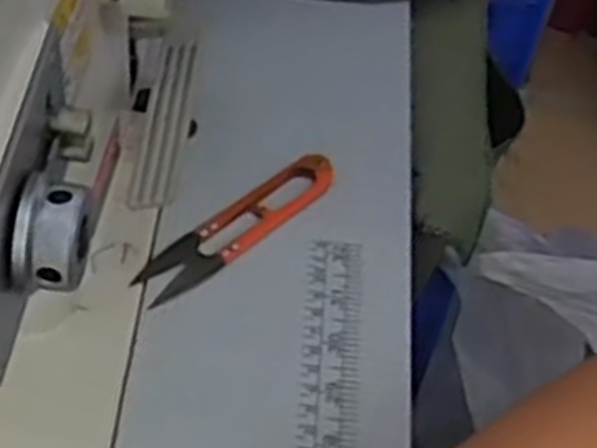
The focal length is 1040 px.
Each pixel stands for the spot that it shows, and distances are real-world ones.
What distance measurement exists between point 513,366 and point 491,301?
7.1cm

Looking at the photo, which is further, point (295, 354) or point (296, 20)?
point (296, 20)

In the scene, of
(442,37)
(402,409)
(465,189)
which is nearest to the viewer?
(402,409)

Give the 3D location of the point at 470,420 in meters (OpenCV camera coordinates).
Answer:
(0.182, 0.208, 1.098)

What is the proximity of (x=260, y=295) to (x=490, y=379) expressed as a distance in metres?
0.656

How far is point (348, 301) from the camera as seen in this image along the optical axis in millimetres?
494

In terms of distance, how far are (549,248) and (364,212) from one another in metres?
0.491

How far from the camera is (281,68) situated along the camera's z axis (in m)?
0.612

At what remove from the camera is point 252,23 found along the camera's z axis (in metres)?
0.617

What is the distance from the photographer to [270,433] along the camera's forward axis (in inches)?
17.66

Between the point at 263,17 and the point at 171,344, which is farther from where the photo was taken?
the point at 263,17

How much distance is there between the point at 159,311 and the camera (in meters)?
0.476

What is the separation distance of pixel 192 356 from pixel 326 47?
0.241 meters

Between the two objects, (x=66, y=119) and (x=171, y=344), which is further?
(x=171, y=344)

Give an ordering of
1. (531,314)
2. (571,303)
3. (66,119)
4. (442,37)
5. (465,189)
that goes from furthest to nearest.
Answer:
(531,314)
(571,303)
(442,37)
(465,189)
(66,119)

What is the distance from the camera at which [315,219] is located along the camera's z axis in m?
0.520

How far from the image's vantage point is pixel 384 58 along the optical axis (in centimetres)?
62.8

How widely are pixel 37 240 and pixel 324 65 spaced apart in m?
0.330

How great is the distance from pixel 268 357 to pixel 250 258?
0.052 m

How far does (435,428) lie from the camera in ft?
3.648

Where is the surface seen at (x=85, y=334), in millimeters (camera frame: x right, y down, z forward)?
(-96, 50, 475)

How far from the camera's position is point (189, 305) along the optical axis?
0.481m

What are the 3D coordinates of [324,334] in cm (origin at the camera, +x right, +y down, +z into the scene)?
(1.2, 5.1, 48.1)
